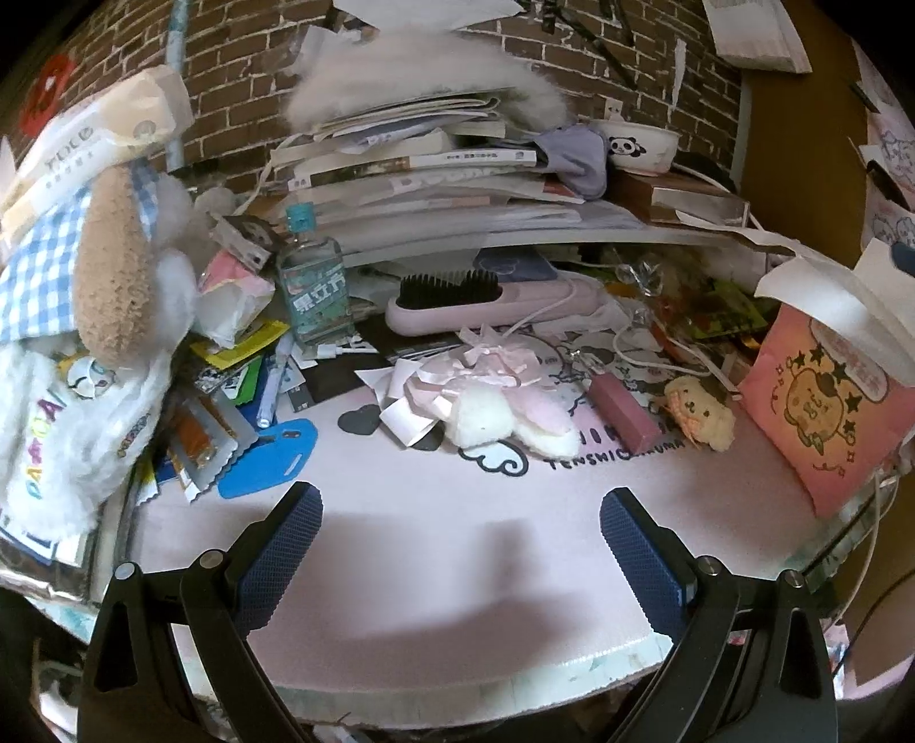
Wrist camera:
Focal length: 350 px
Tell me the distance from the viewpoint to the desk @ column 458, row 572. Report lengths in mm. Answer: 144 mm.
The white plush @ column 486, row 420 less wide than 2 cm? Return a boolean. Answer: False
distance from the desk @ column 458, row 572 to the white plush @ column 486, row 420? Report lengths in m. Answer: 0.078 m.
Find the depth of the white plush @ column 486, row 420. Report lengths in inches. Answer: 7.2 in.
